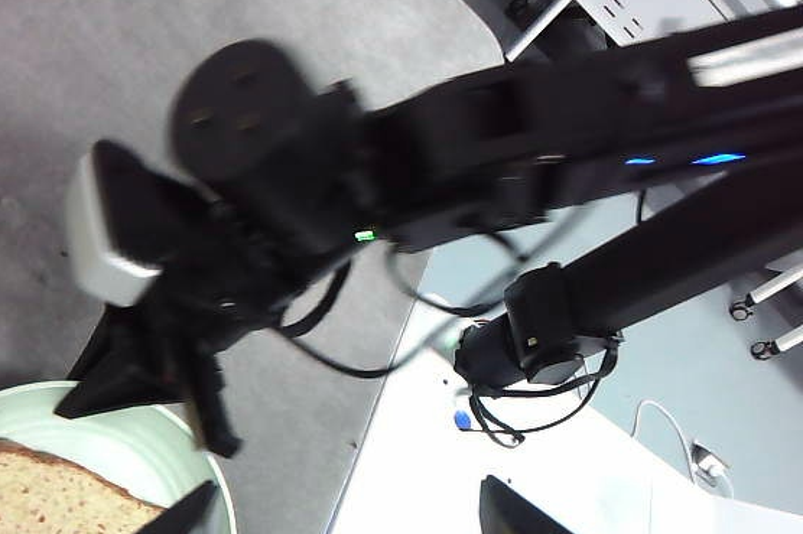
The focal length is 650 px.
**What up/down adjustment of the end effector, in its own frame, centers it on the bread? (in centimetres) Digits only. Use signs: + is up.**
-14.6

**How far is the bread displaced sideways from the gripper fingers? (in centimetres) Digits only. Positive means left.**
+18.3

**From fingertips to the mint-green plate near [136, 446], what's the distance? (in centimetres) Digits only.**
32.9

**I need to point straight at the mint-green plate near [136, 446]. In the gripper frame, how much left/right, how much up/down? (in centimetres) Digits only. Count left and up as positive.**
+13.8, -14.1

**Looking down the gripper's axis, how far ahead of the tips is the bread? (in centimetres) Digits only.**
19.5

